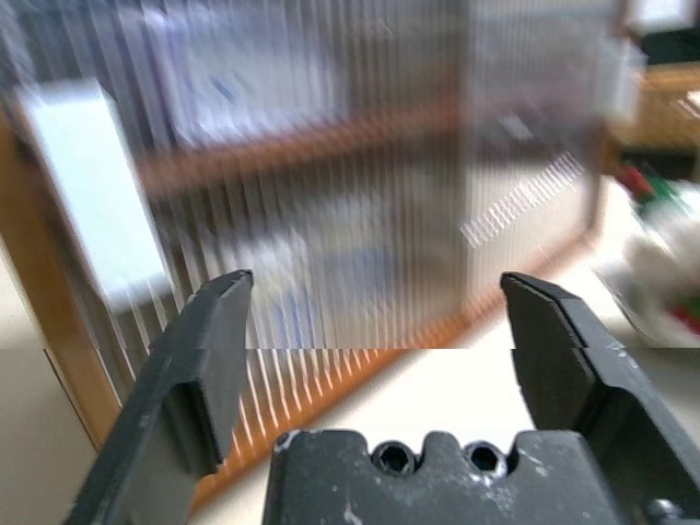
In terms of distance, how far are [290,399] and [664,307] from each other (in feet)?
0.784

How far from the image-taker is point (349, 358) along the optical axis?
0.252 m

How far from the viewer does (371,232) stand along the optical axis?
0.235 m

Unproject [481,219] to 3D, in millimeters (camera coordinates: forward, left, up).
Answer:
(284, -87, 29)

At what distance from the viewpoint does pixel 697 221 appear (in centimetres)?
24.7

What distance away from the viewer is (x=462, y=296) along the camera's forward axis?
29.6 cm

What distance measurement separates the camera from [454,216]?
268 millimetres

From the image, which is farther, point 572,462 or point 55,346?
point 55,346

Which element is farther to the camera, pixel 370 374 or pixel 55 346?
pixel 370 374

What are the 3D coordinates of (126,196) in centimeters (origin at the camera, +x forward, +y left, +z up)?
(13.2, 6.9, 2.0)

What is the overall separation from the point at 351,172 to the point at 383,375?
0.130 m

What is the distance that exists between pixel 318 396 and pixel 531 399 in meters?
0.166

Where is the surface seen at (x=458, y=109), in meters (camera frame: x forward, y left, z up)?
(0.244, -0.062, 0.087)

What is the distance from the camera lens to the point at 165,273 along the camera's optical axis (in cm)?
14.5

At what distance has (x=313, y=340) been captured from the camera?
0.759 ft

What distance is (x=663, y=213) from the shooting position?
0.892 feet

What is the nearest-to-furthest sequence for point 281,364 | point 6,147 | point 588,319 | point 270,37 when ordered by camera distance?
point 588,319 < point 6,147 < point 270,37 < point 281,364

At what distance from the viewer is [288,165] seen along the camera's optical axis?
0.194 m

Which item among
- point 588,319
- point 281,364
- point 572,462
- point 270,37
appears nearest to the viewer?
point 572,462

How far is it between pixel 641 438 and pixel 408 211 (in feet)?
0.620

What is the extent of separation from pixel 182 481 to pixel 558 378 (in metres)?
0.069

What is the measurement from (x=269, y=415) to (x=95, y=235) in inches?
5.25

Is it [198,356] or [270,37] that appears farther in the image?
[270,37]
